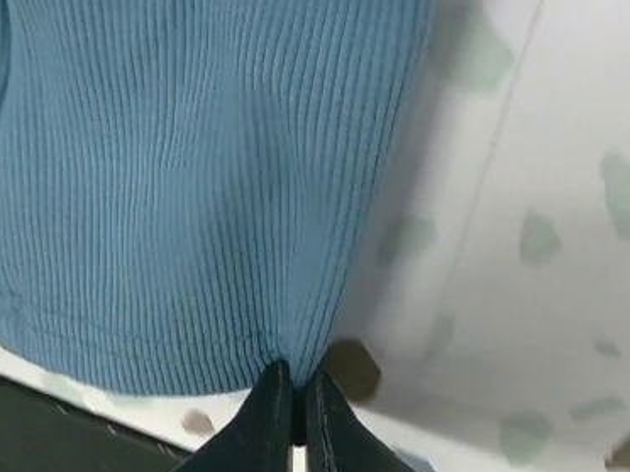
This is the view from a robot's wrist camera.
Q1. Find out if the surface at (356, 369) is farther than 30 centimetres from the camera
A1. No.

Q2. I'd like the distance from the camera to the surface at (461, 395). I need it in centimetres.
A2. 13.8

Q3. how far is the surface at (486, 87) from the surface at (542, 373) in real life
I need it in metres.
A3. 0.057

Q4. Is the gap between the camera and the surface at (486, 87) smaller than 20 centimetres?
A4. Yes.

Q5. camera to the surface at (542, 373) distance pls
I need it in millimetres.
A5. 128

